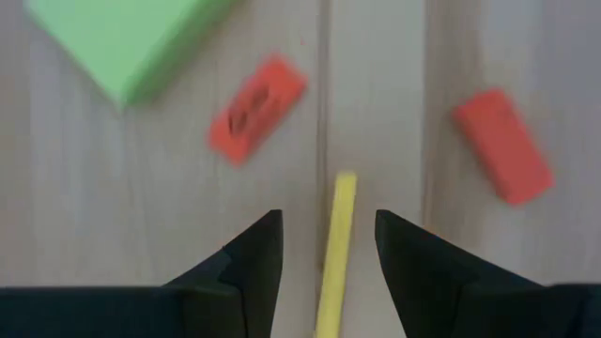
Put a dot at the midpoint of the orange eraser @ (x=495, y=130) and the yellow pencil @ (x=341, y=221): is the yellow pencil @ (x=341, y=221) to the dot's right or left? Left.
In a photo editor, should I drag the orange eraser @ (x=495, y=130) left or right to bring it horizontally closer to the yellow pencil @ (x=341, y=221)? Left.
